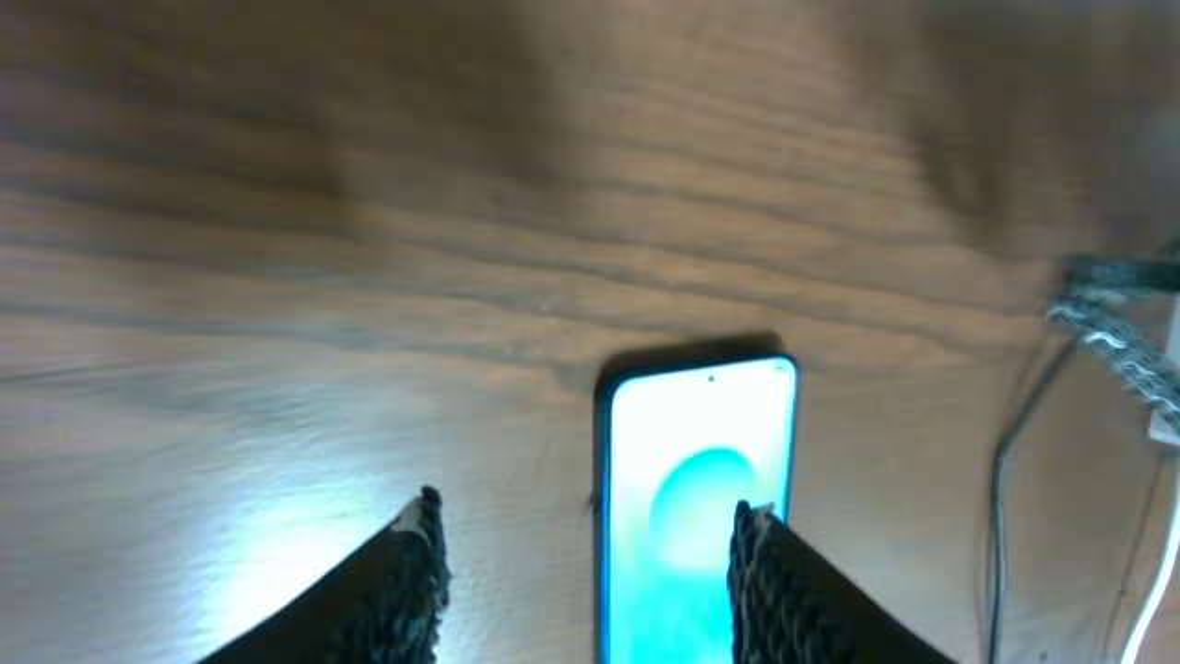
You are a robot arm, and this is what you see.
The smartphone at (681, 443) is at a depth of 191mm.
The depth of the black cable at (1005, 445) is 302mm.
